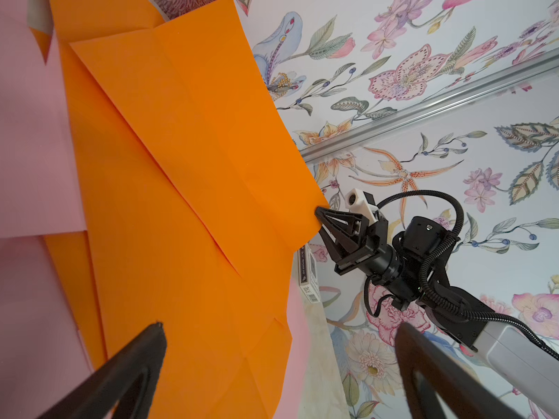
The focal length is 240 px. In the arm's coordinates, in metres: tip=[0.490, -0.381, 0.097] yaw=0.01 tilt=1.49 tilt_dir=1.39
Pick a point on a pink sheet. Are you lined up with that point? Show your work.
Pink sheet: pixel (14, 195)
Where the gripper would land, going straight down: (136, 367)
Offset right in the image ~ -0.082 m
Offset up in the image ~ 0.030 m
Image right, in the arm's axes = (cos(yaw), sin(yaw)) = (cos(0.01), sin(0.01)) = (1.000, 0.010)
Image up, in the arm's axes = (-sin(yaw), cos(yaw)) = (-0.010, 1.000)
Move = offset right * image right + offset up * image up = -0.082 * (1.000, 0.010) + 0.030 * (-0.010, 1.000) = (-0.082, 0.029) m
Target = tip + move = (0.490, -0.381) + (-0.082, 0.029) = (0.408, -0.352) m
Length of the move = sqrt((-0.082)**2 + 0.029**2) = 0.087 m
Lined up (within 0.02 m)? 0.087 >= 0.02, so no
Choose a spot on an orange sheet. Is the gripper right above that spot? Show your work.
Orange sheet: pixel (168, 277)
Where the gripper would land, going straight down: (136, 367)
Offset right in the image ~ -0.005 m (measured parallel to the ground, though from here the point appears right of the landing spot)
Offset up in the image ~ 0.044 m
Image right, in the arm's axes = (cos(yaw), sin(yaw)) = (cos(0.01), sin(0.01)) = (1.000, 0.010)
Image up, in the arm's axes = (-sin(yaw), cos(yaw)) = (-0.010, 1.000)
Move = offset right * image right + offset up * image up = -0.005 * (1.000, 0.010) + 0.044 * (-0.010, 1.000) = (-0.005, 0.044) m
Target = tip + move = (0.490, -0.381) + (-0.005, 0.044) = (0.485, -0.337) m
Length of the move = sqrt((-0.005)**2 + 0.044**2) = 0.044 m
Lined up (within 0.02 m)? 0.044 >= 0.02, so no
